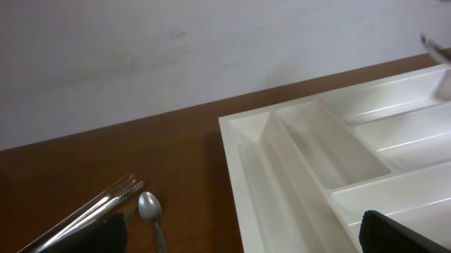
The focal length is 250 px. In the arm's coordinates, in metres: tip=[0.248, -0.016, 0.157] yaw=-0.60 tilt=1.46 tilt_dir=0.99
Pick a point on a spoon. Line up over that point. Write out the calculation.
Spoon: pixel (149, 206)
Spot straight below the gripper: below the image
Error right in the image ~ -0.150 m
Error up in the image ~ 0.161 m
Image right, in the arm's axes = (cos(yaw), sin(yaw)) = (cos(-0.60), sin(-0.60)) = (0.825, -0.565)
Image up, in the arm's axes = (-sin(yaw), cos(yaw)) = (0.565, 0.825)
Move = error right * image right + error up * image up = -0.150 * (0.825, -0.565) + 0.161 * (0.565, 0.825) = (-0.033, 0.218) m
Goal = tip + move = (0.248, -0.016) + (-0.033, 0.218) = (0.215, 0.202) m
Distance to move = sqrt((-0.033)**2 + 0.218**2) = 0.220 m
Lined up already (within 0.02 m)? 0.220 >= 0.02, so no
